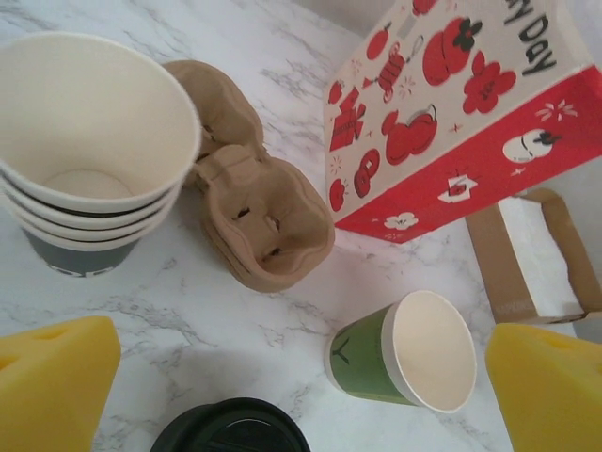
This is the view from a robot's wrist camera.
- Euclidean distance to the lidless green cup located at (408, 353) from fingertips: 27 cm
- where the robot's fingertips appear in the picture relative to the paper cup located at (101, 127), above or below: below
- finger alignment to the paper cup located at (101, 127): left by 12 cm; up by 2 cm
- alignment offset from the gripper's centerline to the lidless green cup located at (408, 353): right by 9 cm; down by 19 cm
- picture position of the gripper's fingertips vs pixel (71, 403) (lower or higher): higher
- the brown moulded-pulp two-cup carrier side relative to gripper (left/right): left
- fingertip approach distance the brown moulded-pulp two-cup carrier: 23 cm
